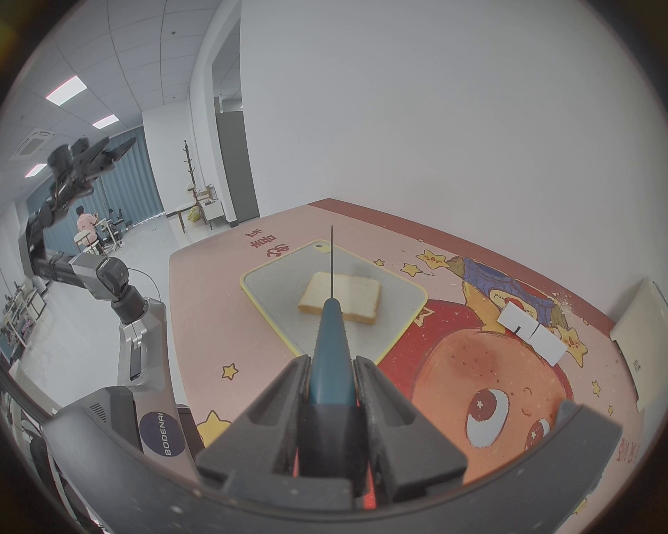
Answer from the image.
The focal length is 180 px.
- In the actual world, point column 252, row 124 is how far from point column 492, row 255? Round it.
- 138 centimeters
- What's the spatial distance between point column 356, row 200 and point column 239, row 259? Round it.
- 44 centimeters
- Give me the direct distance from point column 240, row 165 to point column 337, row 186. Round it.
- 207 centimeters
